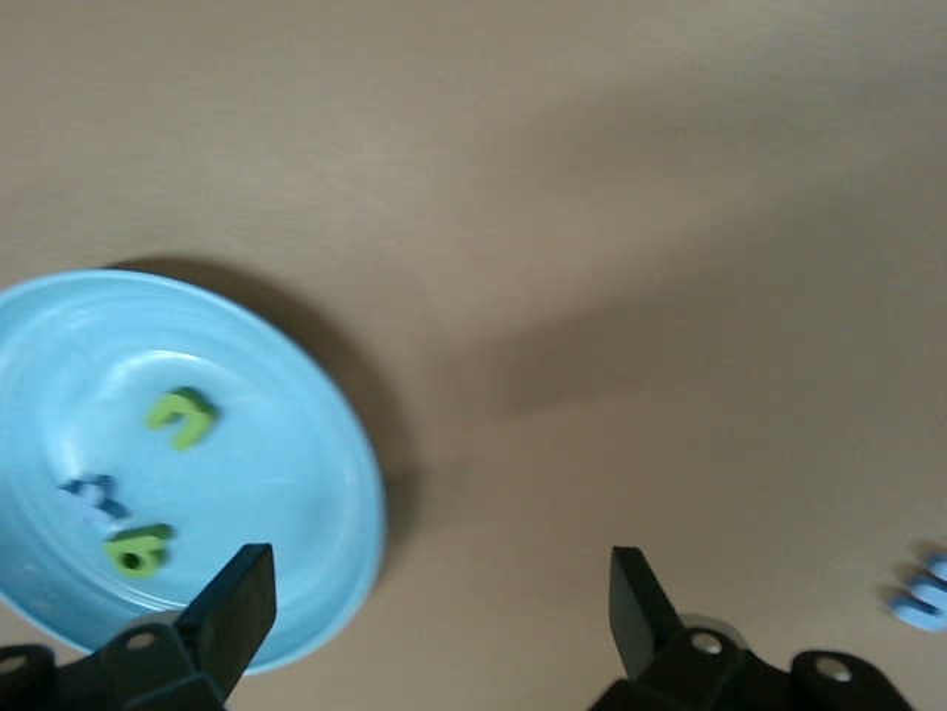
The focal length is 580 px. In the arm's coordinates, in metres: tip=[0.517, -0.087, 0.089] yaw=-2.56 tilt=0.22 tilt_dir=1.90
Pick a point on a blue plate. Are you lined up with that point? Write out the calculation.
Blue plate: at (277, 470)
Spot straight below the gripper: (466, 437)
Error right in the image ≈ -0.086 m
Error up in the image ≈ -0.015 m
Image right, in the arm's axes = (cos(yaw), sin(yaw)) = (cos(-2.56), sin(-2.56)) = (-0.836, -0.549)
Image up, in the arm's axes = (-sin(yaw), cos(yaw)) = (0.549, -0.836)
Move = error right × image right + error up × image up = -0.086 × (-0.836, -0.549) + (-0.015) × (0.549, -0.836) = (0.064, 0.060) m
New position = tip + move = (0.517, -0.087) + (0.064, 0.060) = (0.581, -0.027) m
Distance to move = √(0.064² + 0.060²) = 0.088 m
Lined up (within 0.02 m)? 0.088 ≥ 0.02, so no
